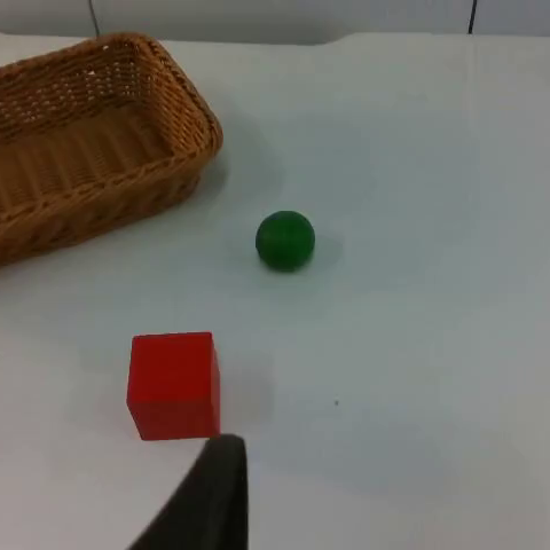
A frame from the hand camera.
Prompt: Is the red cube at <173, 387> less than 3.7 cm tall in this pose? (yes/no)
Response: no

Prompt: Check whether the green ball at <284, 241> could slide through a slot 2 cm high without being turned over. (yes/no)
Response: no

